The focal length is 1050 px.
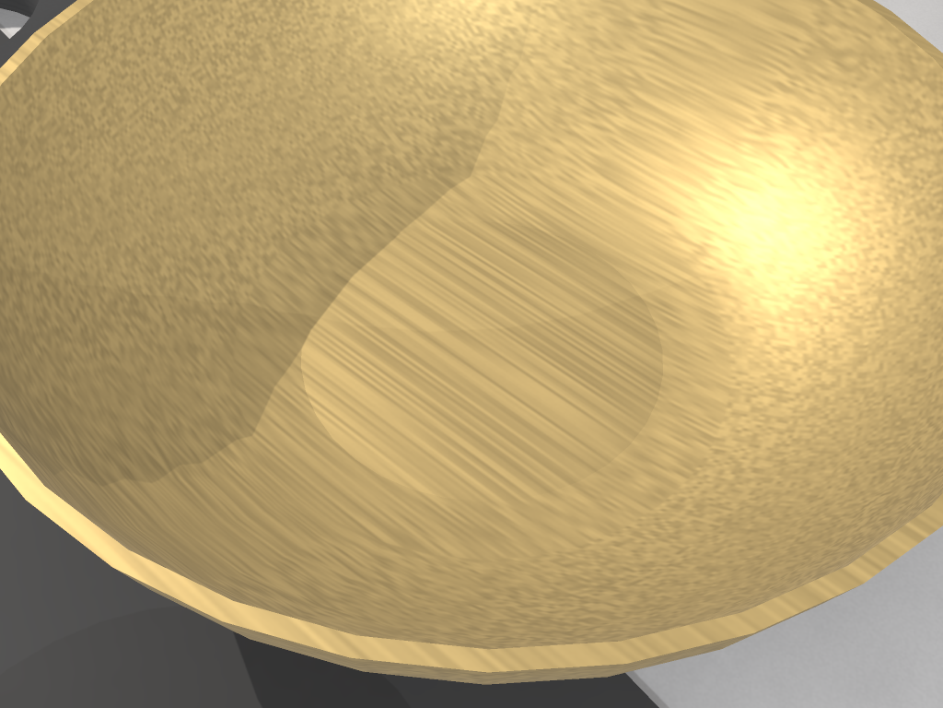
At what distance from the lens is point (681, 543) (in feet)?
0.63

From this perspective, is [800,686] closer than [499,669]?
No

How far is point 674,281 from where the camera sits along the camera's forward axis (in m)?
0.25

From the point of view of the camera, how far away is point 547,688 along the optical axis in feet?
0.62

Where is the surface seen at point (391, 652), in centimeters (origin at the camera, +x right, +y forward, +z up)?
(-1.0, 13.1, -3.7)

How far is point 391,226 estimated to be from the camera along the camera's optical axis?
258mm

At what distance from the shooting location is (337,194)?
0.26 meters

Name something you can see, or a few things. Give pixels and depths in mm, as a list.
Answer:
- bowl (477,316): 240 mm

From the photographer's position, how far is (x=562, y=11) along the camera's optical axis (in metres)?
0.26

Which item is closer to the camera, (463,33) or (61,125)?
(61,125)

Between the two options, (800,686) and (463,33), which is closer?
(800,686)

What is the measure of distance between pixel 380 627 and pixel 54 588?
7.3 centimetres

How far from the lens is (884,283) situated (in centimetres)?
21.5

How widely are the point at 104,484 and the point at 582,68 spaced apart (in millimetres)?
158

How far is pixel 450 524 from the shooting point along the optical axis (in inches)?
8.06

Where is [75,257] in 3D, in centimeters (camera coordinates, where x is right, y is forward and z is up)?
(-8.0, 21.2, 1.9)

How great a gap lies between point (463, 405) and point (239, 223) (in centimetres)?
7.0

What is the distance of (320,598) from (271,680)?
0.085 ft
